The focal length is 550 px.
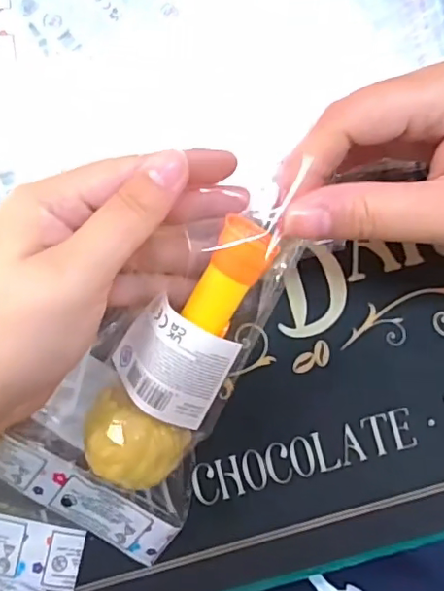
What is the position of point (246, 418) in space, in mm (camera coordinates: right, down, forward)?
(11, 59, 276)

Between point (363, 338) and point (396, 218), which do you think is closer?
point (396, 218)

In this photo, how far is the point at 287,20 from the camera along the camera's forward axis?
257 mm

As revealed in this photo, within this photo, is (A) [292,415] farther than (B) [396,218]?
Yes

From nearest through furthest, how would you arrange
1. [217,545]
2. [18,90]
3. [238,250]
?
[238,250]
[18,90]
[217,545]

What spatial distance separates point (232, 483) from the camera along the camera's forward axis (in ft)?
0.906

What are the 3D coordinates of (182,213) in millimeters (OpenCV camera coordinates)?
(-17, -34, 222)

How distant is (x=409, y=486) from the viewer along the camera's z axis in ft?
0.929

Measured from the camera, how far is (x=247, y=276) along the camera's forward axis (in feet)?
0.701

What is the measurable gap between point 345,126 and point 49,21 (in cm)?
15.8

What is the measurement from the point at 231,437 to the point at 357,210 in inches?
5.29

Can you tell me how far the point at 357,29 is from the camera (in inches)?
10.33

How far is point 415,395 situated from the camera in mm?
283

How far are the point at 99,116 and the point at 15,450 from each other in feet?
0.519

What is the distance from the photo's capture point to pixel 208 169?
0.723 feet

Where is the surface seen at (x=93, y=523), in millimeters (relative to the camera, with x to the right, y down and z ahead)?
(-60, 105, 263)

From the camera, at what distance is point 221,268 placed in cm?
21.0

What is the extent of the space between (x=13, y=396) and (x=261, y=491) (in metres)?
0.139

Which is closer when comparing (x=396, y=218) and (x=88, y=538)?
(x=396, y=218)

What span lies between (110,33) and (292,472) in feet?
0.757

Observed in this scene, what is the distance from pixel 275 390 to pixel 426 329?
8.0 cm

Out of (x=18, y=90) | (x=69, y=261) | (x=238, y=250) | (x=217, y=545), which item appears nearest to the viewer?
(x=69, y=261)

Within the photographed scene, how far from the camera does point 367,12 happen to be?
264 mm
